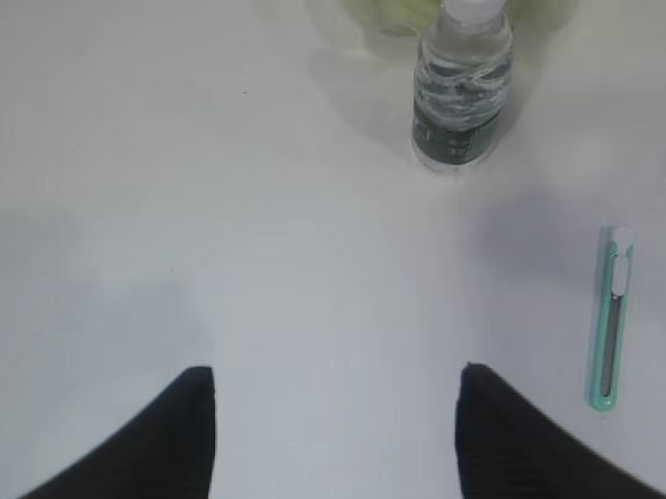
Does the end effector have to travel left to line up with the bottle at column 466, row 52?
No.
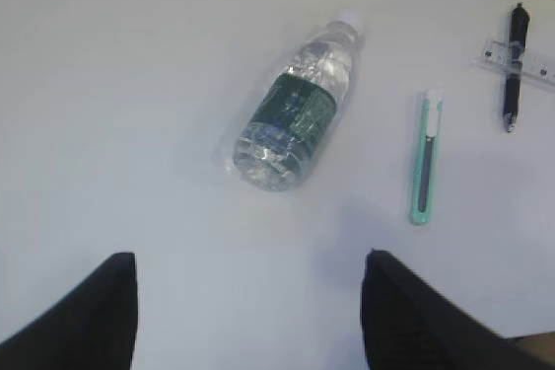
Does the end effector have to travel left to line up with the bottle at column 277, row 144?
No.
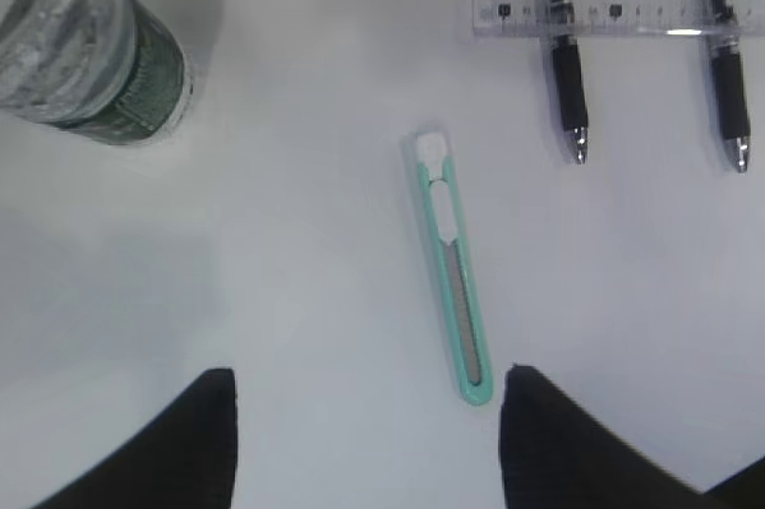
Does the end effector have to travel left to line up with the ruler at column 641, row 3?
No.
